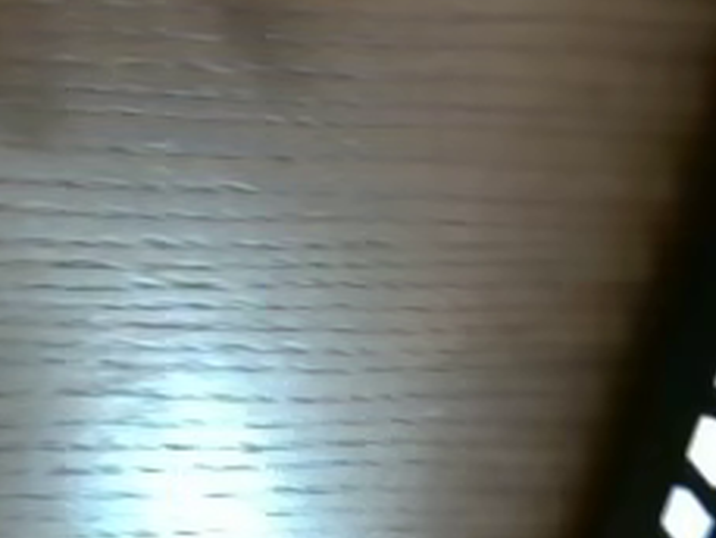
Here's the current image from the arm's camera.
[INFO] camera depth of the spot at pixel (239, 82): 0.14 m
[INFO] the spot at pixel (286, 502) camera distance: 0.17 m
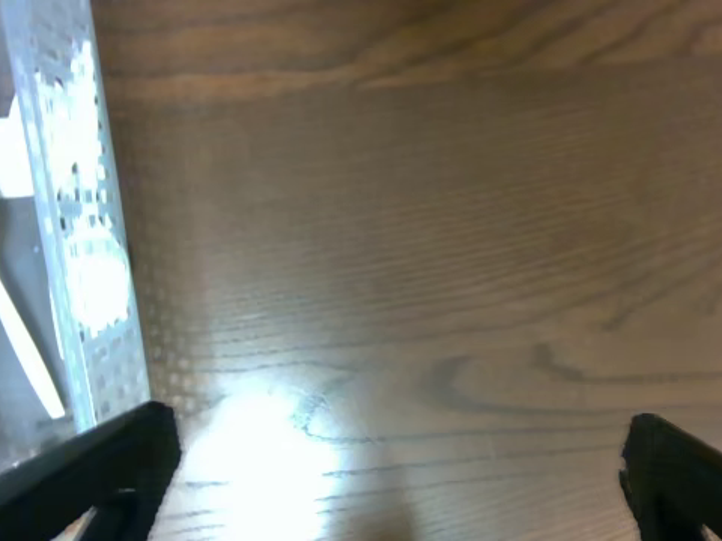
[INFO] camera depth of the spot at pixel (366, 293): 0.32 m
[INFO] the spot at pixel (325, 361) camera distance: 0.32 m
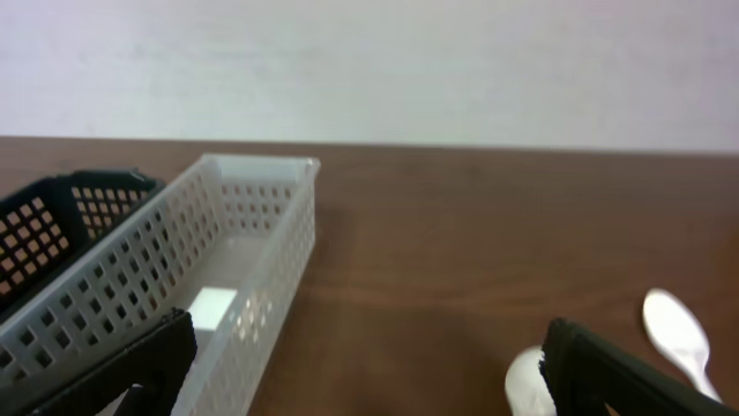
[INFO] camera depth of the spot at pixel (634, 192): 0.48 m
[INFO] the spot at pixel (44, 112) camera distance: 0.63 m
